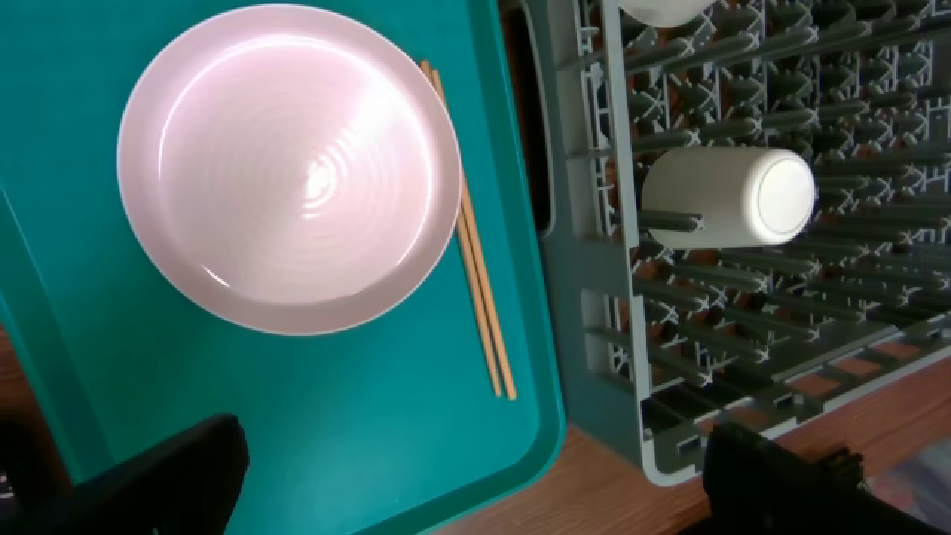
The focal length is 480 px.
[request] What distance along the pointing axis separates the jaws from the white plate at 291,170? Use a full sentence.
[reply] The remaining forward travel before the fingers are even with the white plate is 21.4 cm.
[request] Is the gripper more to the left than the white plate is? Yes or no?
[reply] No
[request] How far apart sideways are the gripper tips and the wooden chopstick at 470,242, and in what direction? Use a full sentence.
[reply] The lateral move that lines the hand up with the wooden chopstick at 470,242 is 0.5 cm left.
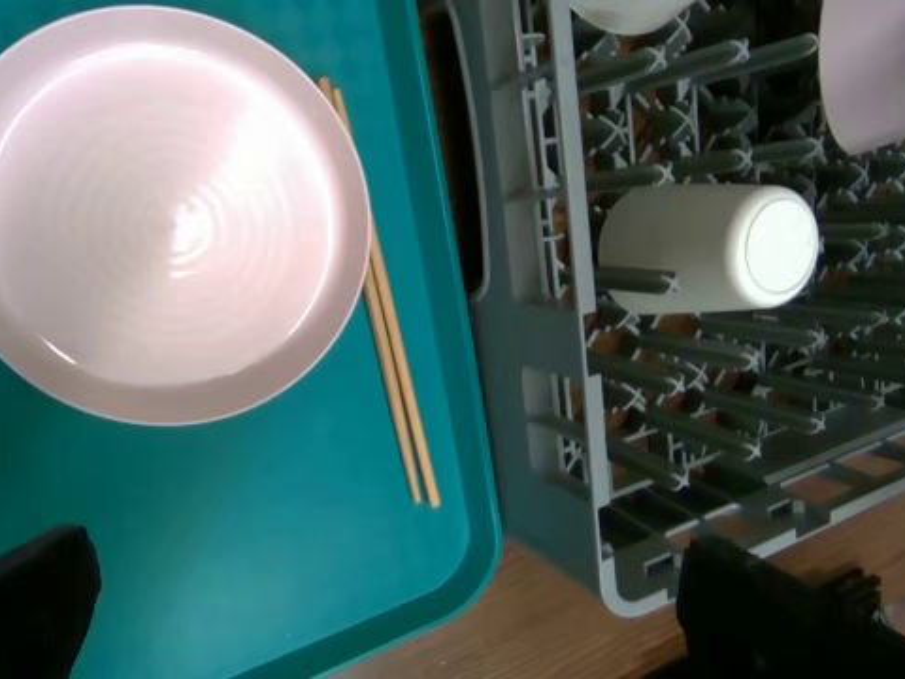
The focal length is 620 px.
[request] What distance along the pointing axis separates the jaws from the white plate at 151,200? Use a full sentence.
[reply] The remaining forward travel before the fingers are even with the white plate at 151,200 is 21.6 cm.
[request] Is the gripper more to the left than the white plate at 151,200 is? Yes or no?
[reply] No
